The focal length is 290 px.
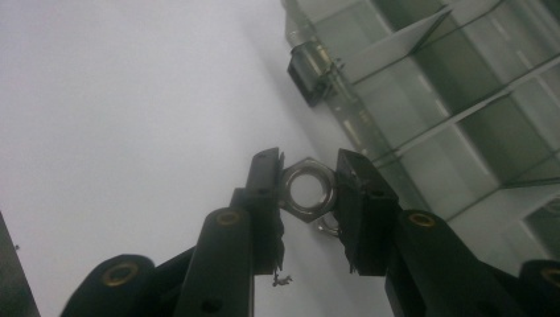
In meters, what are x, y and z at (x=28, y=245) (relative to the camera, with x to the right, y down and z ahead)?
(-0.136, 0.047, 0.154)

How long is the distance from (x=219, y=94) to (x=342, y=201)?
0.359ft

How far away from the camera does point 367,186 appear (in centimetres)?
7.7

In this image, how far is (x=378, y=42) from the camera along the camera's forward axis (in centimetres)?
13.3

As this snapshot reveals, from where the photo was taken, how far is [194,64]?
0.17 meters

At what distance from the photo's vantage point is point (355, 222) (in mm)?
78

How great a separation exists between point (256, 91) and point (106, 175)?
98 millimetres

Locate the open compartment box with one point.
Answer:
[464, 111]

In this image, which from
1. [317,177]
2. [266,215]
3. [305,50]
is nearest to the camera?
[266,215]

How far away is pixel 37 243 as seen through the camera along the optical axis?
0.505ft

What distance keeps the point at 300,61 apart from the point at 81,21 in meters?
0.14

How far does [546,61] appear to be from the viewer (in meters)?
0.17

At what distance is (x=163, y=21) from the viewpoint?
7.05 inches

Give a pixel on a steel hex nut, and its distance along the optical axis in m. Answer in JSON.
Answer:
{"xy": [304, 189], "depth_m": 0.099}

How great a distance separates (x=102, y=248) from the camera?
15.4cm

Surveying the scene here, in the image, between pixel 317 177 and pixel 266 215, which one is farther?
pixel 317 177

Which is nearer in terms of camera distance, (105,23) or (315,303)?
(315,303)

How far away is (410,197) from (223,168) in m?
0.10

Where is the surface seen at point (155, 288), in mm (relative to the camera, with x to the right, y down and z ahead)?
(-26, 27, 59)
